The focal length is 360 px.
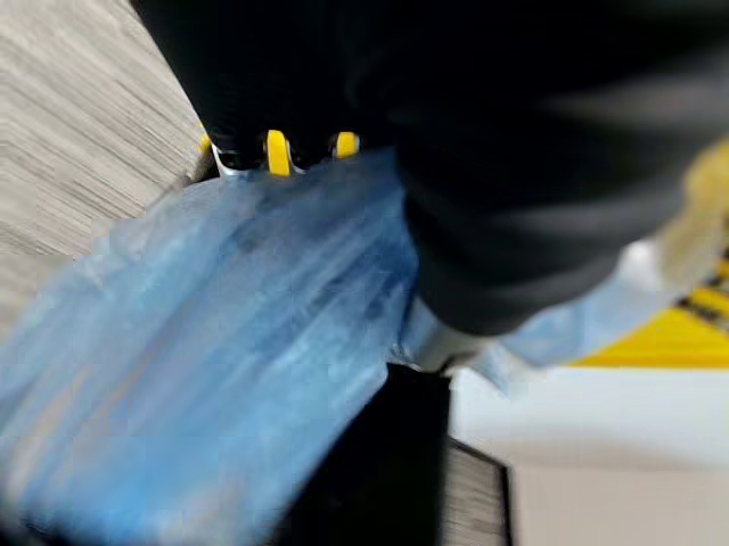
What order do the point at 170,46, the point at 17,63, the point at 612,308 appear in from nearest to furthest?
the point at 170,46
the point at 612,308
the point at 17,63

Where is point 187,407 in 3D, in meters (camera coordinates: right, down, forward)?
(-0.058, 0.036, 0.113)

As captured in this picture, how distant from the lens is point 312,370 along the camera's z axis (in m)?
0.122

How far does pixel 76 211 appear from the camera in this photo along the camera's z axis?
1.460 ft

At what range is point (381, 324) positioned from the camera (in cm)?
11.9

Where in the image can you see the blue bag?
[204, 341]

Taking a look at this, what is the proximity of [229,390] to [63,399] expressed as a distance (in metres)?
0.055

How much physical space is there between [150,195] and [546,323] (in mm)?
562

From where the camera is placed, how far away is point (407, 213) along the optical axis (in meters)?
0.075

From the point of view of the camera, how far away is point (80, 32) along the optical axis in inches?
19.14

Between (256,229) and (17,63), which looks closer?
(256,229)

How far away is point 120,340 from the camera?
0.399 feet

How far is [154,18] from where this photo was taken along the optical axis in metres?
0.068

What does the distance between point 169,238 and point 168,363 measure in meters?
0.043

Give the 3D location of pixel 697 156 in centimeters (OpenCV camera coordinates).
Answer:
(4.1, -1.7, 4.5)

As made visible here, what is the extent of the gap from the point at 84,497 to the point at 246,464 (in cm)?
4.4

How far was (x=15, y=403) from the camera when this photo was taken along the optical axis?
11.8 centimetres

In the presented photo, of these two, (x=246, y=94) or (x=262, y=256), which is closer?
(x=246, y=94)
